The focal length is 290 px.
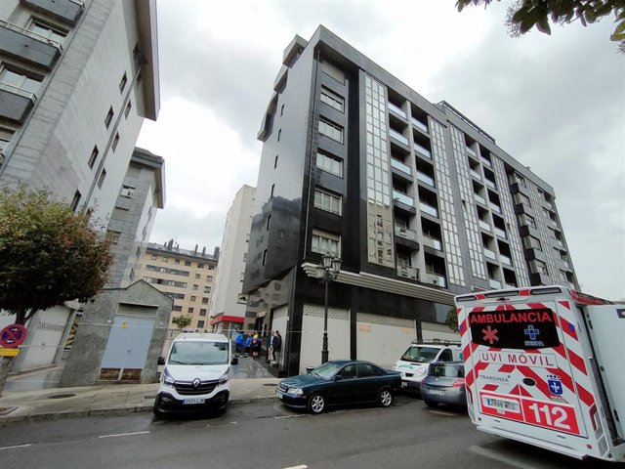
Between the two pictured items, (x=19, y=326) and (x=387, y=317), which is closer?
(x=19, y=326)

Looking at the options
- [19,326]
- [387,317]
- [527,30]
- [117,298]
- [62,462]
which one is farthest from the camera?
[387,317]

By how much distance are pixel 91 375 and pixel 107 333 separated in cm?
149

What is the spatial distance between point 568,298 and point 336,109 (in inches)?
789

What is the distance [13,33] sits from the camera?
40.1 ft

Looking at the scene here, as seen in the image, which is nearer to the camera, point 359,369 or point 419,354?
point 359,369

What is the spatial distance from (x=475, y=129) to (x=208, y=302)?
64.6m

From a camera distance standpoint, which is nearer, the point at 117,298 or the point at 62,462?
the point at 62,462

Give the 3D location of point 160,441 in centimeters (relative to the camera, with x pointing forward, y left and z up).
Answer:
(596, 309, -421)

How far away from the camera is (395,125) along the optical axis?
2683 centimetres

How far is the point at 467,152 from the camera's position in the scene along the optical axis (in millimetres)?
33281

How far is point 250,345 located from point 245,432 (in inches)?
634

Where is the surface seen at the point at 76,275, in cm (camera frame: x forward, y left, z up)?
(847, 683, -117)

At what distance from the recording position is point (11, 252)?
7.52 metres

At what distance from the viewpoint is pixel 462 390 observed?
8.94m

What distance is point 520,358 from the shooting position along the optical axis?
5410mm

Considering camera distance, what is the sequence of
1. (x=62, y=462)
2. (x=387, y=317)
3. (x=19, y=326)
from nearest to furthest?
(x=62, y=462), (x=19, y=326), (x=387, y=317)

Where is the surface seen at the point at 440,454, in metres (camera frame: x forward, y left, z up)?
(5.47, -2.40, -4.12)

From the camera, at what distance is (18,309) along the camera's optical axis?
8094mm

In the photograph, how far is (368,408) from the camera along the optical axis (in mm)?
9445

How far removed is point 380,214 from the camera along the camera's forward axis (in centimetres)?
2086

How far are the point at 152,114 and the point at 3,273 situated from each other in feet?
68.9

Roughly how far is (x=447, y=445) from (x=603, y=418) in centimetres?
274
